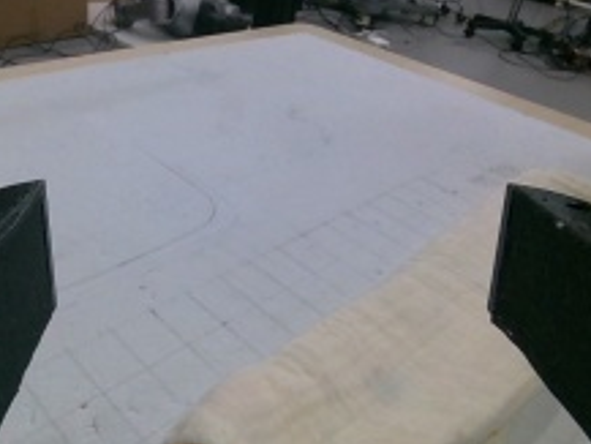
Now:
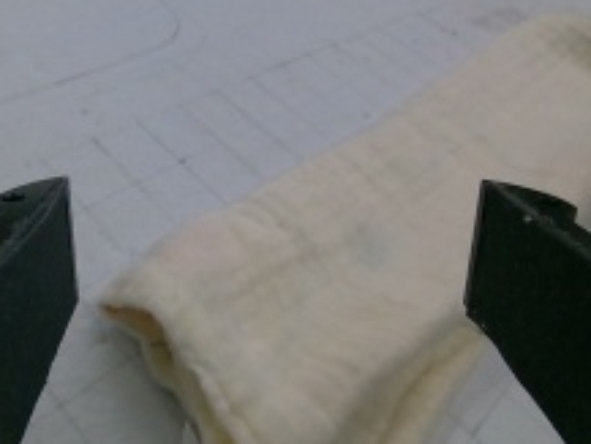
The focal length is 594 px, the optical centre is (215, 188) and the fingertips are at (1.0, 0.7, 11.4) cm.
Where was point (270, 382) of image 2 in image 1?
out of view
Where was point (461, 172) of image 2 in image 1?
[462, 317]
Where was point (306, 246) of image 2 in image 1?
[330, 389]
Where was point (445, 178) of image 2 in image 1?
[447, 323]
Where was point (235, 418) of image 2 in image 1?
out of view
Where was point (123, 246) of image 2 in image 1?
[181, 398]
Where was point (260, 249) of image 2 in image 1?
[291, 393]
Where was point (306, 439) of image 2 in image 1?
out of view
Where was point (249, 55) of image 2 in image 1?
[275, 228]
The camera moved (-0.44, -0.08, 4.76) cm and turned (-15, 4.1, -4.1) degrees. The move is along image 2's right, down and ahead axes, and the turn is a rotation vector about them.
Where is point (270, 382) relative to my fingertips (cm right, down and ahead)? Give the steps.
In image 1: out of view, so can't triangulate
Estimated depth: about 13.4 cm
Right of the camera = (x - centre x) * depth / focal length = (270 - 215) * 13.4 / 594 = 1.2 cm
Down from the camera = (y - centre y) * depth / focal length = (382 - 188) * 13.4 / 594 = 4.4 cm
From the fingertips = (right, down, depth) - fingertips = (1.2, 4.4, 13.4) - (1.0, 0.7, 11.4) = (0.2, 3.7, 2.0) cm
Between the fingers? no
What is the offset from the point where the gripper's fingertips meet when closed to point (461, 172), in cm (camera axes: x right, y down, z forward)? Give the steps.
In image 1: (462, 317)
Lens distortion: small
Corrected for the turn = (462, 317) rotated by (15, -4.1, 4.1) degrees = (404, 173)
Parallax in x = 404 - 461 = -57 px
Pixels from centre = 404 - 215 = 189 px
Depth = (focal length * move right - pixels from centre * move ahead) / parallax = (594 * (-0.44) - 189 * 4.76) / (-57) = (-261.36 - 899.64) / (-57) = -1161 / (-57) = 20.4 cm
Right of the camera = (x - centre x) * depth / focal length = (461 - 215) * 20.4 / 594 = 8.4 cm
Down from the camera = (y - centre y) * depth / focal length = (172 - 188) * 20.4 / 594 = -0.5 cm
From the fingertips = (right, down, depth) - fingertips = (8.4, -0.5, 20.4) - (1.0, 0.7, 11.4) = (7.4, -1.2, 9.0) cm
Between the fingers? no
